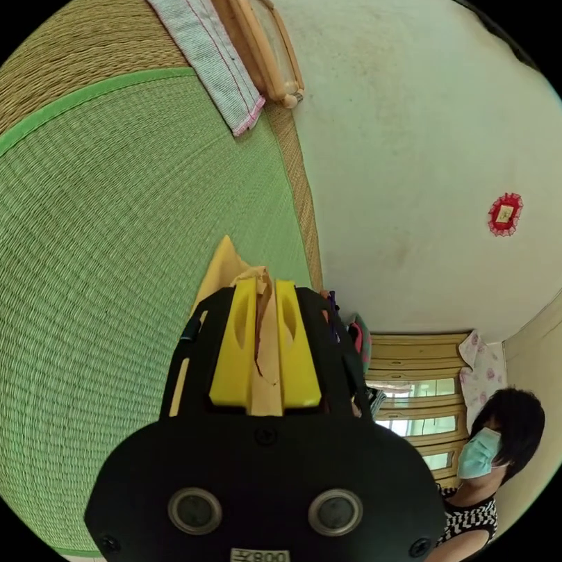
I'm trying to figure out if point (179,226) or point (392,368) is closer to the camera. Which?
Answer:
Point (179,226)
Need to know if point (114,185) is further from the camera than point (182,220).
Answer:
Nope
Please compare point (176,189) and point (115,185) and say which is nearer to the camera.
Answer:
Point (115,185)
